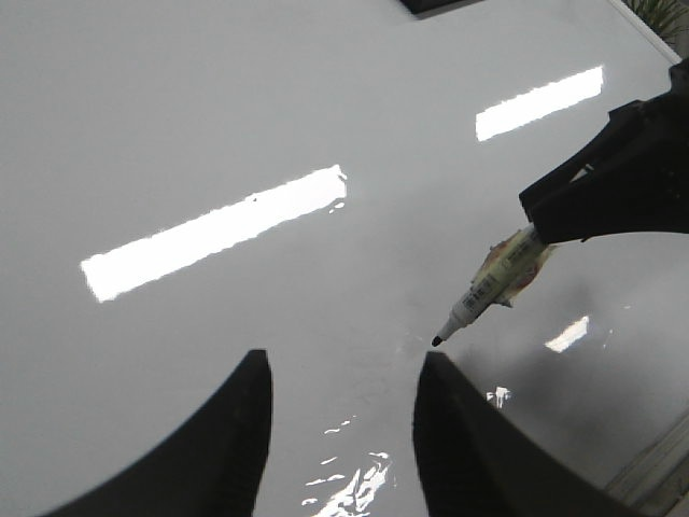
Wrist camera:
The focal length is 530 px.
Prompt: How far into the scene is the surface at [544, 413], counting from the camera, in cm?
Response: Around 34.9 cm.

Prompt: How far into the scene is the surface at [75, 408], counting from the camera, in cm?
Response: Around 27.7 cm.

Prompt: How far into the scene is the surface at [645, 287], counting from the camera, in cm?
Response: Around 43.2 cm.

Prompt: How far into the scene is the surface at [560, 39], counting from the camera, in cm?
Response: Around 58.0 cm.

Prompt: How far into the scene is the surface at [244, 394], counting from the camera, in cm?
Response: Around 9.1 cm.

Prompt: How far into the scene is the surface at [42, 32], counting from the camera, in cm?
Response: Around 39.0 cm.

